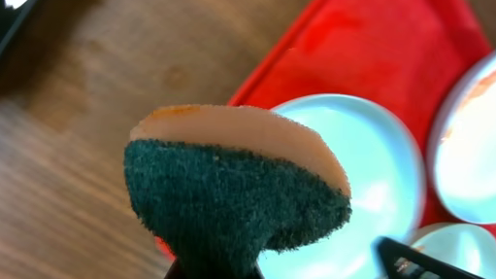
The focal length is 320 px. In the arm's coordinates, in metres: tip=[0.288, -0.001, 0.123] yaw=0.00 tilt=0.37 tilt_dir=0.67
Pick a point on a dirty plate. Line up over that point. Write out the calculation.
Dirty plate: pixel (317, 275)
Going straight down, the gripper lands at: (159, 150)
Error right in the image ≈ 0.143 m
Error up in the image ≈ -0.130 m
Image right, in the arm's axes = (cos(yaw), sin(yaw)) = (cos(0.00), sin(0.00)) = (1.000, 0.000)
Image up, in the arm's axes = (-sin(yaw), cos(yaw)) = (0.000, 1.000)
Move = error right × image right + error up × image up = 0.143 × (1.000, 0.000) + (-0.130) × (0.000, 1.000) = (0.143, -0.130) m
Goal = tip + move = (0.288, -0.001) + (0.143, -0.130) = (0.431, -0.131) m
Distance to move = √(0.143² + (-0.130)²) = 0.193 m
Lined up to begin with (within 0.02 m)? 0.193 ≥ 0.02, so no
